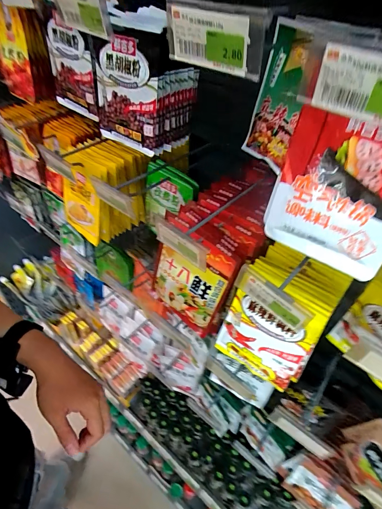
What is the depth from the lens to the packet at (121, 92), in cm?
44.7
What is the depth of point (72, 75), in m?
0.502
